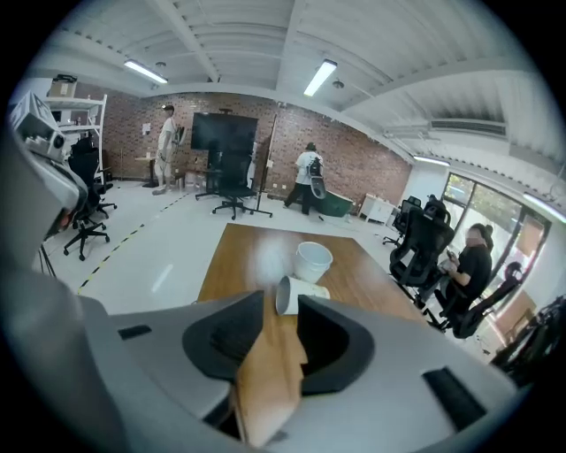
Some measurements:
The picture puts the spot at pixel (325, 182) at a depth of 3.53 m.
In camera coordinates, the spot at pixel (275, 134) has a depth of 2.86 m.
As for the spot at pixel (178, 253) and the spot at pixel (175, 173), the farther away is the spot at pixel (175, 173).
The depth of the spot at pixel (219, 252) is 0.35 m.
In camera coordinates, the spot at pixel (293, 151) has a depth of 3.09 m.
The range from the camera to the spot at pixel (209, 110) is 2.38 m.
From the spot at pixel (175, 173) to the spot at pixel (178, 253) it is 3.02 m.
